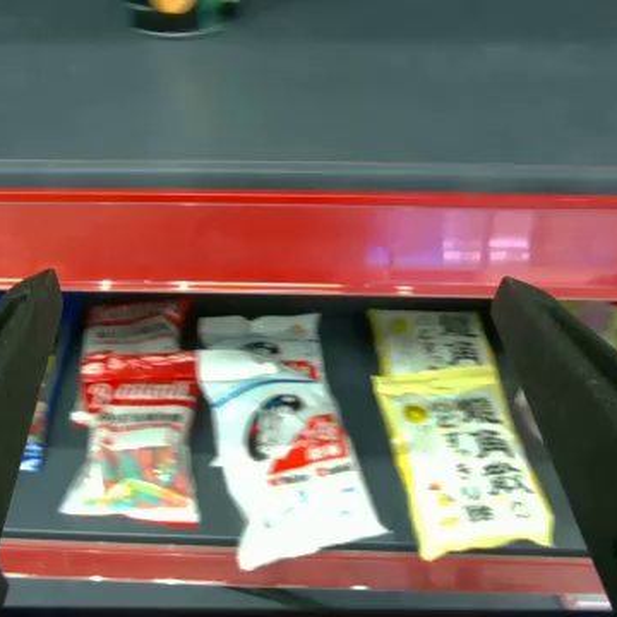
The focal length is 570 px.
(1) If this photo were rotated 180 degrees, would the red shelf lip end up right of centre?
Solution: No
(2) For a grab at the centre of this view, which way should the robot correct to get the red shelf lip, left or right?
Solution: Right
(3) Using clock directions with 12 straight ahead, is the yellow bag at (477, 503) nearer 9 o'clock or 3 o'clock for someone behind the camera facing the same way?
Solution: 3 o'clock
